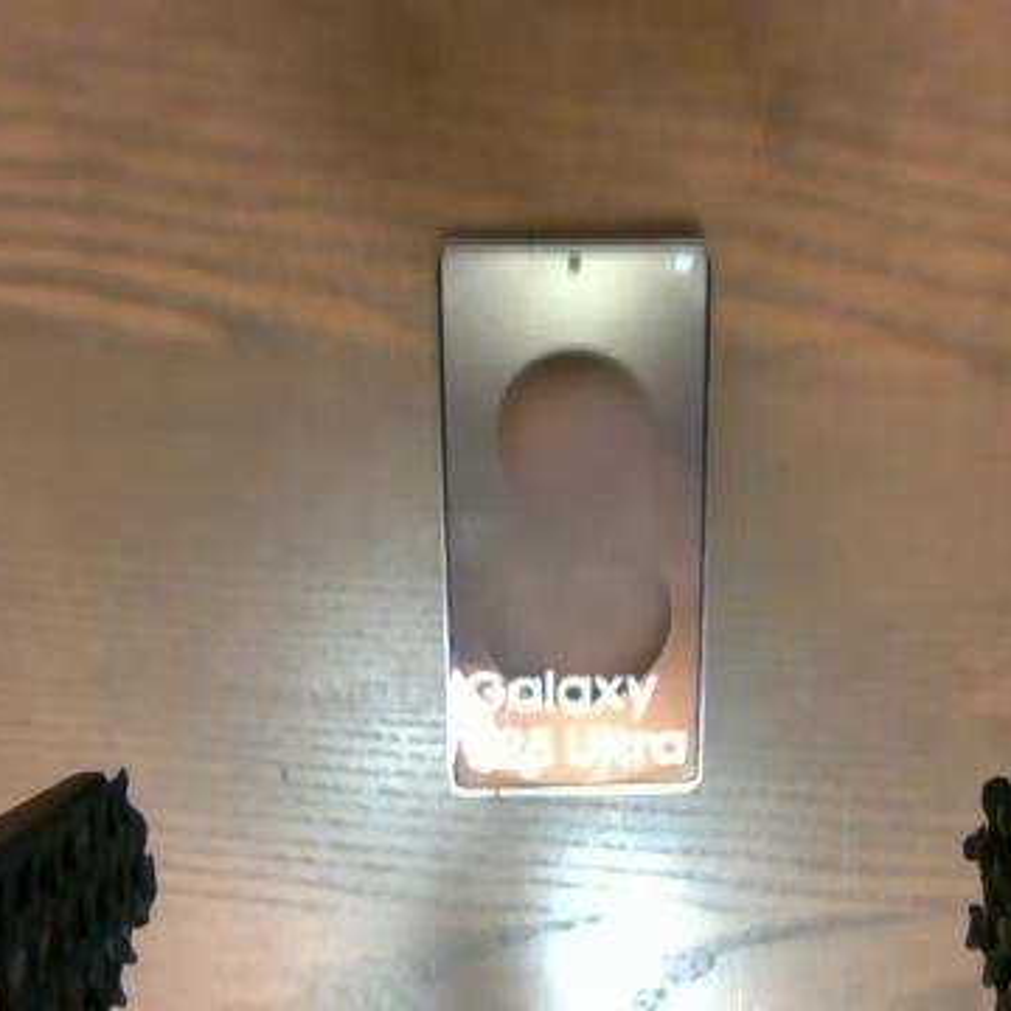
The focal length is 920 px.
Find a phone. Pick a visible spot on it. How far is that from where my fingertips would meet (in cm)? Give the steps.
Where the fingertips would meet: pixel (568, 830), depth ≈ 9.5 cm
Phone: pixel (574, 318), depth ≈ 26.4 cm
Forward = object depth − fingertip depth = 26.4 − 9.5 = 16.9 cm
Right of the fingertips ≈ 0.0 cm
Down from the fingertips ≈ -8.8 cm
Distance = √(forward² + right² + down²) = √(16.9² + 0.0² + (-8.8)²) = 19.1 cm
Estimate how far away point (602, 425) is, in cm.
27.2
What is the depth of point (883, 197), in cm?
26.7
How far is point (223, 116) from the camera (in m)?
0.249
